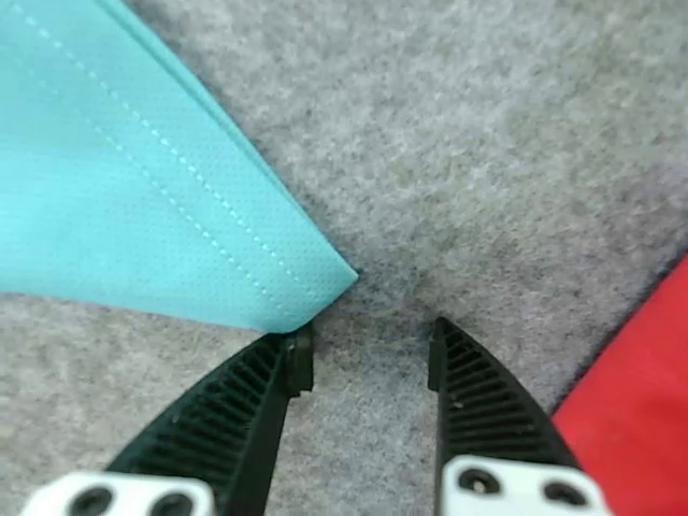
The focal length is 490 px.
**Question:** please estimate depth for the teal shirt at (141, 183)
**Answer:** Its depth is about 9.8 cm.

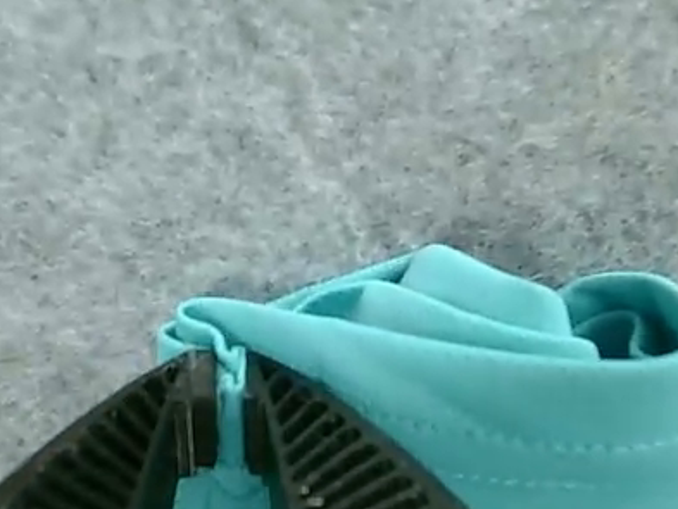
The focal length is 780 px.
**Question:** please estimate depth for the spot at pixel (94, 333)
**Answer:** Its depth is about 12.7 cm.

